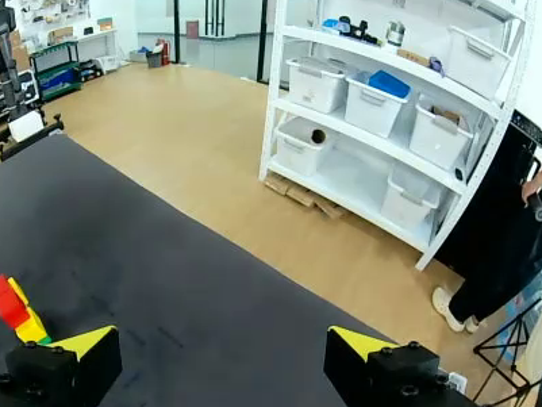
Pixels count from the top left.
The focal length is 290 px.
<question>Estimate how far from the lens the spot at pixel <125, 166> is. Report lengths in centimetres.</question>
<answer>175.5 centimetres</answer>
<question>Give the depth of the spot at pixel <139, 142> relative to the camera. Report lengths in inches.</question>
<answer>78.3 inches</answer>
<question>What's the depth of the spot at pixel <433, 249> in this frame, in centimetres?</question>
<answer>132.3 centimetres</answer>
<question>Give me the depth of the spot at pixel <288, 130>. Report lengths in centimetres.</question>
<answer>159.0 centimetres</answer>
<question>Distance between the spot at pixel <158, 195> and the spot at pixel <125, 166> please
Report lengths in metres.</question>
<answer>0.422 metres</answer>
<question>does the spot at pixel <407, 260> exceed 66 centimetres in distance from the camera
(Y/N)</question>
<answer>Y</answer>
